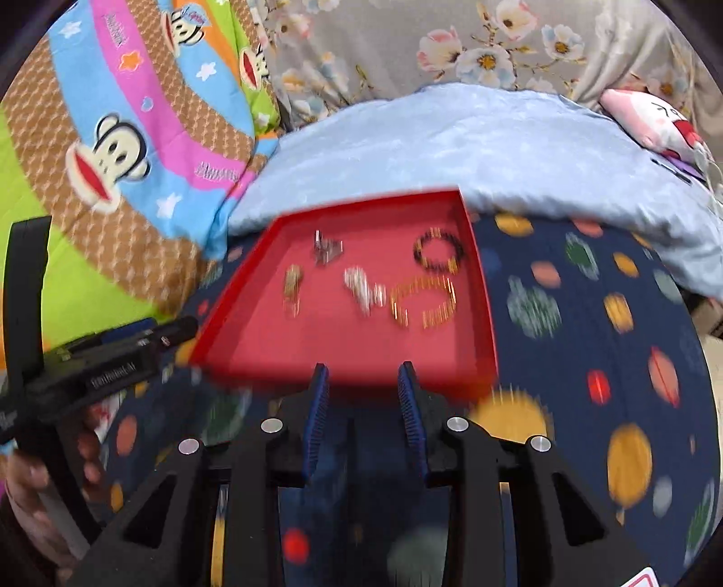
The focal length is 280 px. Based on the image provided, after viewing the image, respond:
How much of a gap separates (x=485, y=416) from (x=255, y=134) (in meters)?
0.95

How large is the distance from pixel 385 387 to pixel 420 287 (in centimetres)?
12.6

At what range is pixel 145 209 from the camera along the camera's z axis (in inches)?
15.03

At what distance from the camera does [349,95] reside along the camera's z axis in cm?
87.8

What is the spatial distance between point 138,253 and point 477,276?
1.585 feet

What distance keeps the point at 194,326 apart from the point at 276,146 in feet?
2.36

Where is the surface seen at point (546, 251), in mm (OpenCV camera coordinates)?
(203, -58, 257)

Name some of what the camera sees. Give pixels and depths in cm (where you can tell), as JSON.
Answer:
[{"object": "gold bangle", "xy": [423, 300]}, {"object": "silver watch", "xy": [328, 251], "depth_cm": 33.4}, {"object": "pink plush toy", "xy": [655, 122]}, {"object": "planet-print cover", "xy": [588, 361], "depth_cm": 16.6}, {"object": "monkey-print quilt", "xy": [127, 136]}, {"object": "red tray", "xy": [344, 357], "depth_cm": 23.3}]

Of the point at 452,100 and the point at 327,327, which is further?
the point at 452,100

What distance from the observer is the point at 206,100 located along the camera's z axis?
51.1 cm

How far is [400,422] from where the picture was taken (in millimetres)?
182

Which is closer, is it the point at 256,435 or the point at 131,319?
the point at 256,435

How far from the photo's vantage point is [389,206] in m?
0.33

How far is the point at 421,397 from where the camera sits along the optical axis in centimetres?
9.0

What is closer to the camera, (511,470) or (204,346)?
(511,470)

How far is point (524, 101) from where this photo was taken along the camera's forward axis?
63.0 cm

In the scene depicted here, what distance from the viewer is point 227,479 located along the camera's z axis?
6.2cm

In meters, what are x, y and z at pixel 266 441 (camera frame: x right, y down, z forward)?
(-0.026, 0.037, 0.067)
